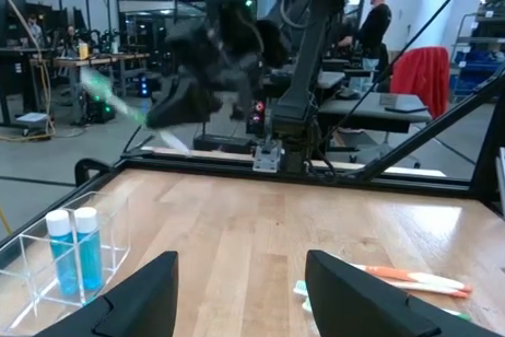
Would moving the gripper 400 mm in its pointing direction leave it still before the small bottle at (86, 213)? no
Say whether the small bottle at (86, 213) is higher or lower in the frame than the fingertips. In the frame, the small bottle at (86, 213) appears higher than the fingertips.
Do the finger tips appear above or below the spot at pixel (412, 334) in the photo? In the photo, the finger tips are above the spot at pixel (412, 334).
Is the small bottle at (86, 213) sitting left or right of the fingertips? Aligning the TCP with the small bottle at (86, 213) requires a shift to the left.
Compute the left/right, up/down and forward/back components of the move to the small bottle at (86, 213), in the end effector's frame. Using the gripper's own axes, the move from the fingertips to the small bottle at (86, 213) is 136 mm left, 83 mm down and 243 mm forward.
